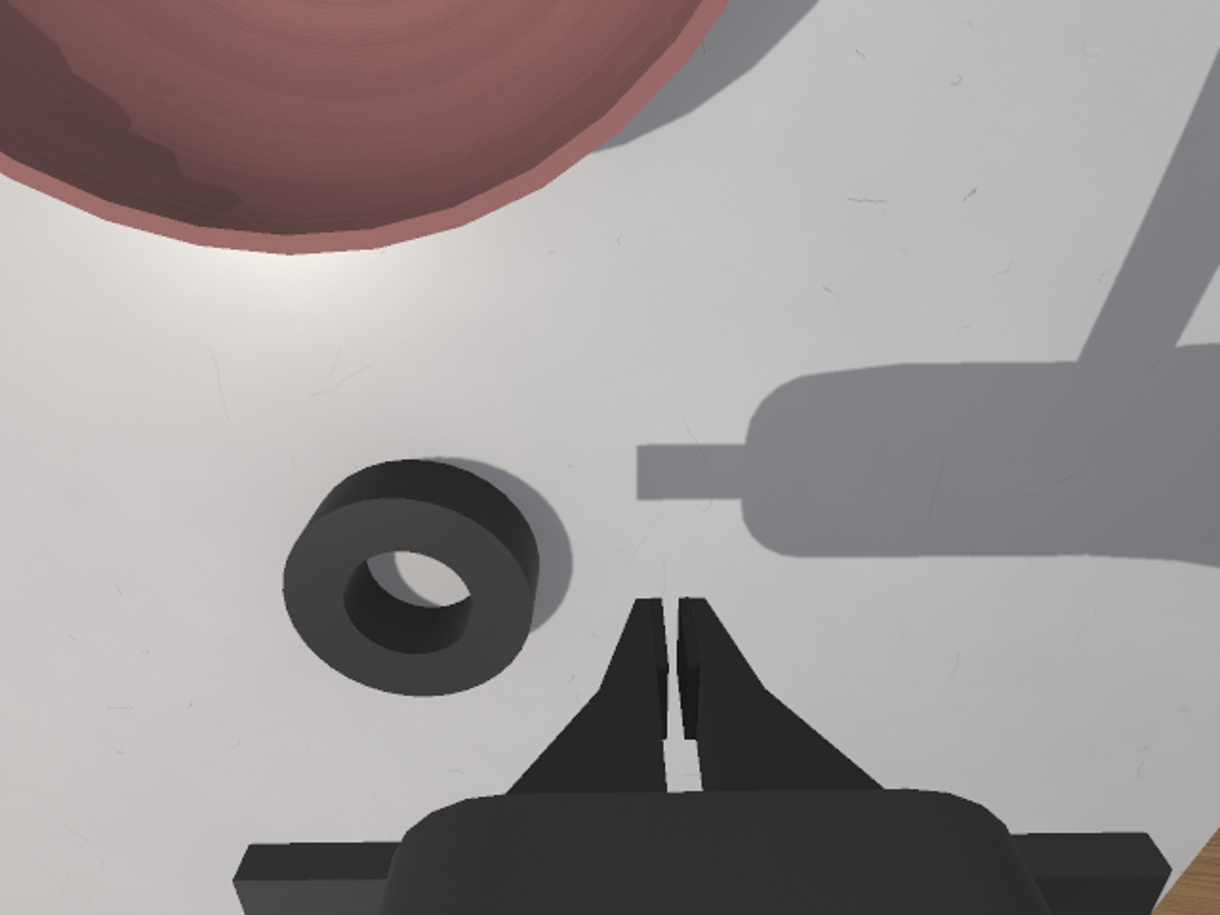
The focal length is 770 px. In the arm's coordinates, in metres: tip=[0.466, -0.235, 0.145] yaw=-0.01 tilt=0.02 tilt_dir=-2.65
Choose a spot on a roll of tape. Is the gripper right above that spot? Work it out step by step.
Roll of tape: pixel (393, 626)
Spot straight below the gripper: (656, 483)
Error right in the image: about -0.071 m
Error up in the image: about -0.038 m
Image right, in the arm's axes = (cos(yaw), sin(yaw)) = (cos(-0.01), sin(-0.01)) = (1.000, -0.010)
Image up, in the arm's axes = (-sin(yaw), cos(yaw)) = (0.010, 1.000)
Move = error right * image right + error up * image up = -0.071 * (1.000, -0.010) + (-0.038) * (0.010, 1.000) = (-0.071, -0.037) m
Goal = tip + move = (0.466, -0.235) + (-0.071, -0.037) = (0.395, -0.272) m
Distance to move = sqrt((-0.071)^2 + (-0.037)^2) = 0.080 m
Lined up (within 0.02 m)? 0.080 >= 0.02, so no
